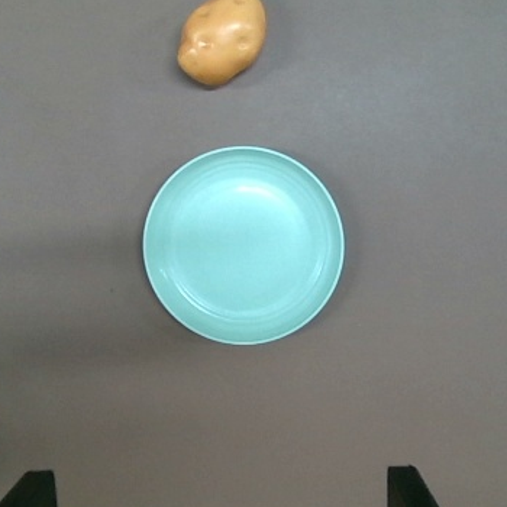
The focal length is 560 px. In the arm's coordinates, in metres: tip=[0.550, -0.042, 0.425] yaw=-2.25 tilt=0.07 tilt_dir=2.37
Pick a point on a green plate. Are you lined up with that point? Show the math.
Green plate: pixel (244, 245)
Going straight down, the gripper lands at: (257, 240)
Gap right in the image ≈ -0.014 m
Gap up in the image ≈ -0.005 m
Image right, in the arm's axes = (cos(yaw), sin(yaw)) = (cos(-2.25), sin(-2.25)) = (-0.628, -0.778)
Image up, in the arm's axes = (-sin(yaw), cos(yaw)) = (0.778, -0.628)
Move = gap right × image right + gap up × image up = -0.014 × (-0.628, -0.778) + (-0.005) × (0.778, -0.628) = (0.005, 0.014) m
Goal = tip + move = (0.550, -0.042) + (0.005, 0.014) = (0.555, -0.028) m
Distance to move = √(0.005² + 0.014²) = 0.015 m
Lined up (within 0.02 m)? 0.015 < 0.02, so yes
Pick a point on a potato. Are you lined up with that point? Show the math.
Potato: pixel (223, 36)
Going straight down, the gripper lands at: (257, 240)
Gap right in the image ≈ -0.024 m
Gap up in the image ≈ 0.189 m
Image right, in the arm's axes = (cos(yaw), sin(yaw)) = (cos(-2.25), sin(-2.25)) = (-0.628, -0.778)
Image up, in the arm's axes = (-sin(yaw), cos(yaw)) = (0.778, -0.628)
Move = gap right × image right + gap up × image up = -0.024 × (-0.628, -0.778) + 0.189 × (0.778, -0.628) = (0.162, -0.100) m
Goal = tip + move = (0.550, -0.042) + (0.162, -0.100) = (0.712, -0.142) m
Distance to move = √(0.162² + (-0.100)²) = 0.190 m
Lined up (within 0.02 m)? 0.190 ≥ 0.02, so no
